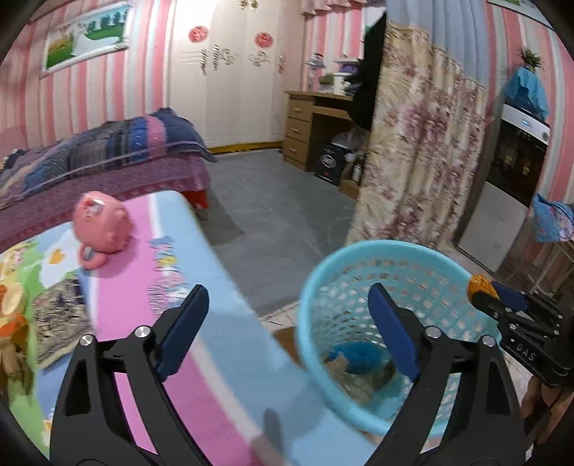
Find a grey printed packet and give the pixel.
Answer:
(60, 315)

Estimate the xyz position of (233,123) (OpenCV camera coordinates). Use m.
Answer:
(-0.599, -1.172, 2.241)

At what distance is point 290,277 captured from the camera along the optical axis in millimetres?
926

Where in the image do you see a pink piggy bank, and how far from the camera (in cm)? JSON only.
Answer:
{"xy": [102, 222], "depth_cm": 20.0}

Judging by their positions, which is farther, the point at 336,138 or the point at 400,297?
the point at 336,138

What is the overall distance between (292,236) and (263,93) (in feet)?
6.375

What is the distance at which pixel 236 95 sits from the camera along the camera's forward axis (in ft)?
6.816

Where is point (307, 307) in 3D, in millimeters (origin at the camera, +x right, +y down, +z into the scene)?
(19, 70, 187)

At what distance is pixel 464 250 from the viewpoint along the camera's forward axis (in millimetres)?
1116

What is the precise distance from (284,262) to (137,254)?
0.792 metres

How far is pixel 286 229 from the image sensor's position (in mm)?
1210

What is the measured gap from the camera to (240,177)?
176.5cm

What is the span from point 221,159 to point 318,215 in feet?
4.435

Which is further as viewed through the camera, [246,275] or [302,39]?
[302,39]

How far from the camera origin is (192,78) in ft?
5.616

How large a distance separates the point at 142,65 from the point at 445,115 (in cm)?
298.8

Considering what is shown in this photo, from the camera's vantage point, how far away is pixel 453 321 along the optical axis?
22.9 cm

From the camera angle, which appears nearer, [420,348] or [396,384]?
[420,348]

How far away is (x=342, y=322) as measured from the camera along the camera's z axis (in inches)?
12.56

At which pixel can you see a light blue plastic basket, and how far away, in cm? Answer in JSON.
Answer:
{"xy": [344, 261], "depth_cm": 25.8}
